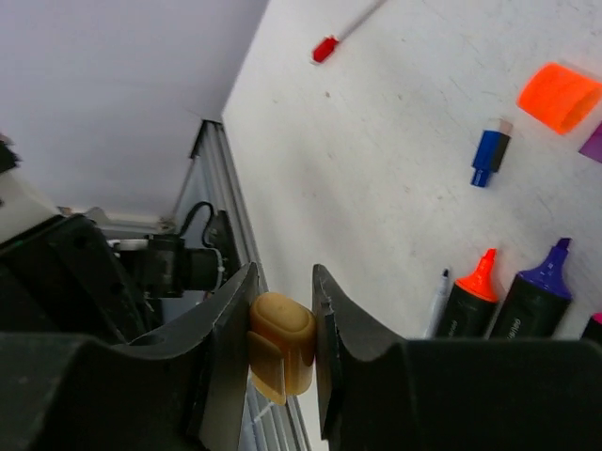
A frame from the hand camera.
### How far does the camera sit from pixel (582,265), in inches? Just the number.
7.1

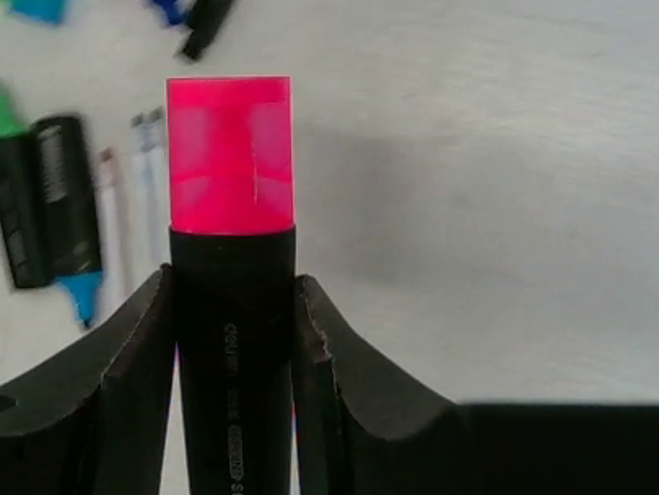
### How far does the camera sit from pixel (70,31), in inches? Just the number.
11.0

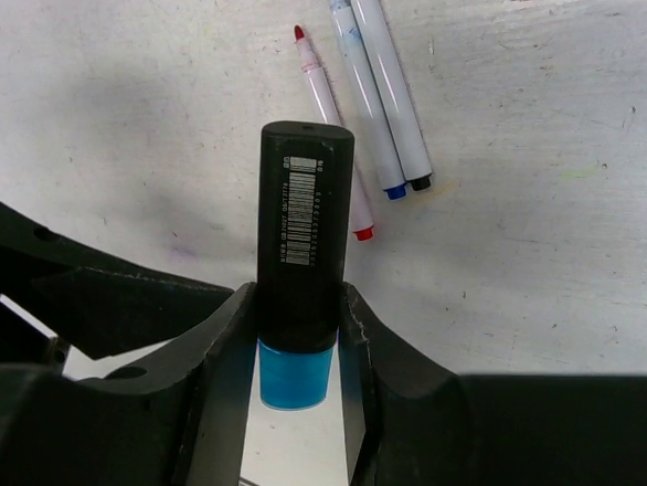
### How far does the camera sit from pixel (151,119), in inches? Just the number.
9.0

